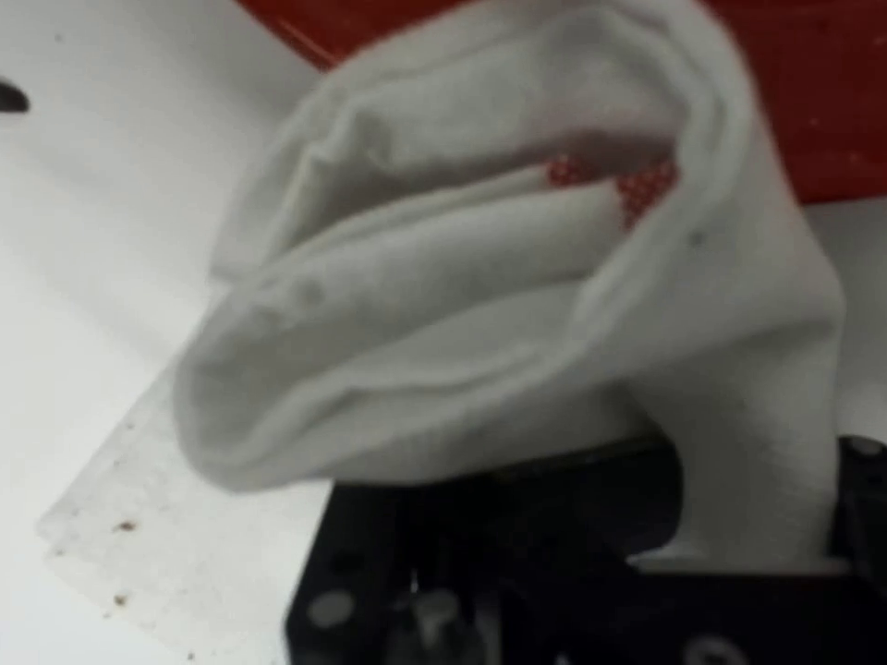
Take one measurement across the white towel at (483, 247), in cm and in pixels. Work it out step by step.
Real size ≈ 12.8 cm
Edges: (234, 208), (842, 305)
Size in the image = √((842 - 234)² + (305 - 208)²) = 616 px
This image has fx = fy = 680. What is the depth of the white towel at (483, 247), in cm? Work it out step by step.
Distance from the camera = focal length · real size / size in the image = 680 · 12.8 / 616 = 14.1 cm
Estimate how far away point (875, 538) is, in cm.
9.5
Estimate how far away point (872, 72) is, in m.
0.12
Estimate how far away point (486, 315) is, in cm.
13.2
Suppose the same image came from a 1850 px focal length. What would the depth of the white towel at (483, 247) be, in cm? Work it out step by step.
Distance from the camera = focal length · real size / size in the image = 1850 · 12.8 / 616 = 38.4 cm
